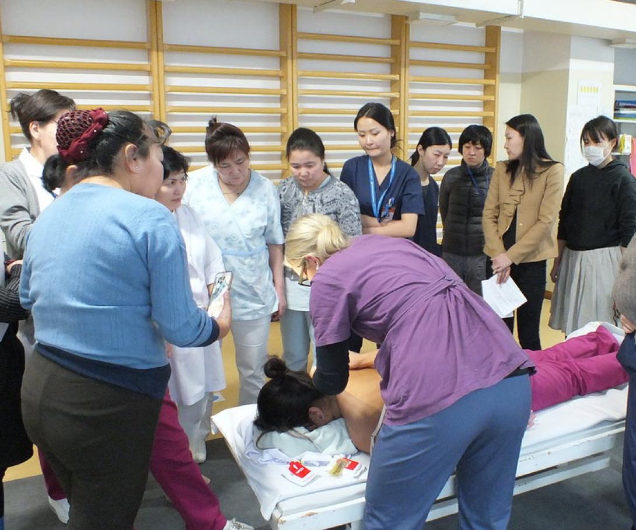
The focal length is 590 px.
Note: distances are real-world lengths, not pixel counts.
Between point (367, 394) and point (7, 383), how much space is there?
1074mm

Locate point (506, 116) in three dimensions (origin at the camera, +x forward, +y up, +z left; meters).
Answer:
(5.09, 1.29, -1.63)

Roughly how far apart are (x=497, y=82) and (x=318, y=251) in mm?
3845

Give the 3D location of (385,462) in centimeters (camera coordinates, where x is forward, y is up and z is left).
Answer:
(141, -48, -16)

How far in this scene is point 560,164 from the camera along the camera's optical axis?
2891 millimetres

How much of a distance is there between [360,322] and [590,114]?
4.31 m

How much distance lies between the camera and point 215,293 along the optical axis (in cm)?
159

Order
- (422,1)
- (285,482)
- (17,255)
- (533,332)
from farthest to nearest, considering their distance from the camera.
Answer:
1. (422,1)
2. (533,332)
3. (17,255)
4. (285,482)

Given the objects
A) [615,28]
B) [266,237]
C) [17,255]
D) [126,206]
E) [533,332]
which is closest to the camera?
[126,206]

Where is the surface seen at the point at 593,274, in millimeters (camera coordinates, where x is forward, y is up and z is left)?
(3027, -50, -1423)

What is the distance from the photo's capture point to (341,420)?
190cm

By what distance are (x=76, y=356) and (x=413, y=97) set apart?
12.6 ft

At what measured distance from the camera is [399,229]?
269 cm

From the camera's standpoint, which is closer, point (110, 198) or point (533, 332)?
point (110, 198)

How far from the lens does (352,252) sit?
1.49m

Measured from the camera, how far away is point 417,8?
13.2ft

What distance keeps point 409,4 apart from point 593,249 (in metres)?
2.03

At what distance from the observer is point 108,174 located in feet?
4.16

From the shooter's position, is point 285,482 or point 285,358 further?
point 285,358

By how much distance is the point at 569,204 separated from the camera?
315 centimetres

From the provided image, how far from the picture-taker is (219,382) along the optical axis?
2311 mm

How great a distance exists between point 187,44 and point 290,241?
109 inches

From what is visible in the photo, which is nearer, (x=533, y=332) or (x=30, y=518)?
(x=30, y=518)
